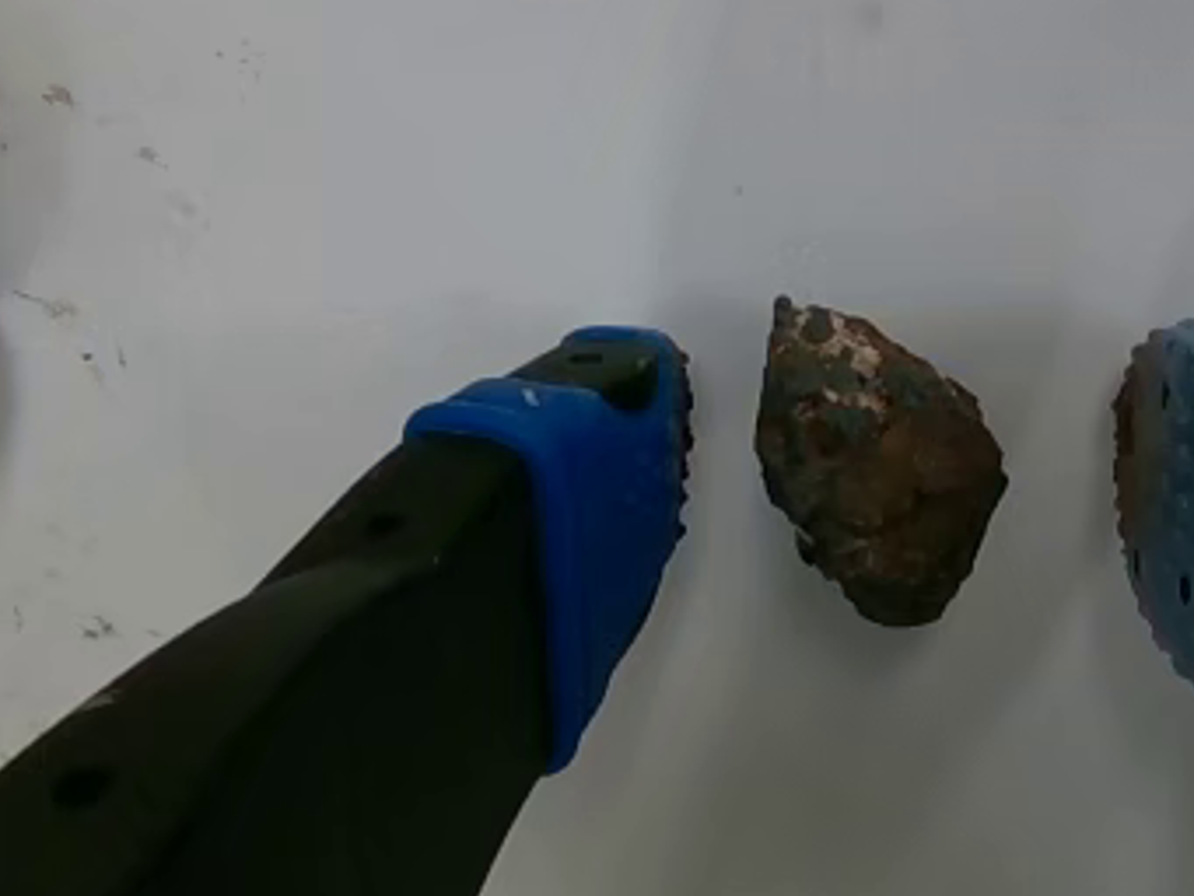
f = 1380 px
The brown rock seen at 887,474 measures 0.020 metres across.
